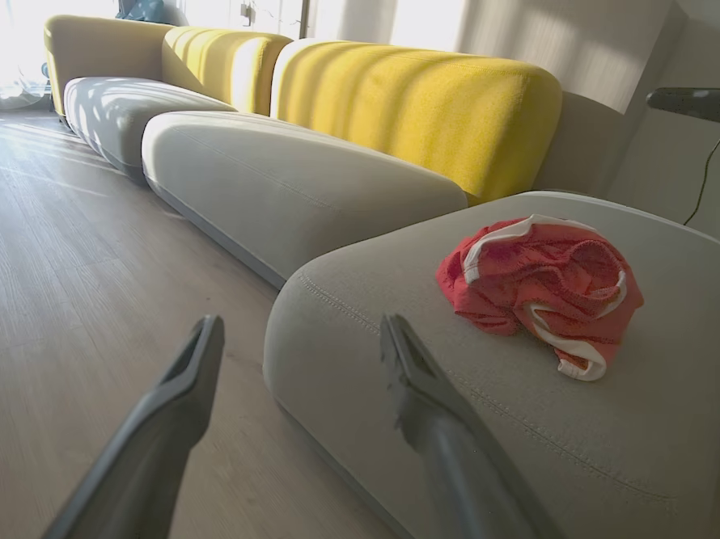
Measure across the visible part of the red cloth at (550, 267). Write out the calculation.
True span ≈ 13.0 cm
Edge pixels: (520, 323), (575, 222)
Span in pixels = √((575 − 520)² + (323 − 222)²) = 115 px
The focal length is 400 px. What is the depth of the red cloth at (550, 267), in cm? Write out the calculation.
Distance = focal length × true span / span in pixels = 400 × 13.0 / 115 = 45.2 cm
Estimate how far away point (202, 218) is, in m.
1.317
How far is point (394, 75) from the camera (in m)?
1.310
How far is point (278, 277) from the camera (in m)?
1.103
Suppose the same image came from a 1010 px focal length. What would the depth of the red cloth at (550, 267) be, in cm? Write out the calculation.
Distance = focal length × true span / span in pixels = 1010 × 13.0 / 115 = 114.2 cm
